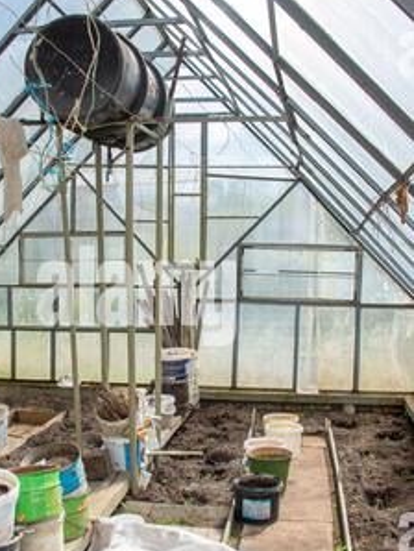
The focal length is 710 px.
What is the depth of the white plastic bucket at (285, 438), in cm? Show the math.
Edge pixels: (263, 429), (303, 429)
True span: about 31.9 cm
Apparent span = 303 - 263 = 40 px
Depth = focal length * true span / apparent span = 710 * 31.9 / 40 = 566.2 cm
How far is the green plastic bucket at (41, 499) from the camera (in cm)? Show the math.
Edge pixels: (34, 465), (34, 524)
True span: about 27.5 cm
Apparent span = 524 - 465 = 59 px
Depth = focal length * true span / apparent span = 710 * 27.5 / 59 = 330.9 cm
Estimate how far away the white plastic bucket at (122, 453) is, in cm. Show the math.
Edge pixels: (103, 446), (142, 446)
True span: about 25.7 cm
Apparent span = 142 - 103 = 39 px
Depth = focal length * true span / apparent span = 710 * 25.7 / 39 = 467.9 cm
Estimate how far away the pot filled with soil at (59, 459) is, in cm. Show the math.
Edge pixels: (46, 446), (85, 488)
True span: about 30.3 cm
Apparent span = sqrt((85 - 46)^2 + (488 - 446)^2) = 57 px
Depth = focal length * true span / apparent span = 710 * 30.3 / 57 = 377.4 cm
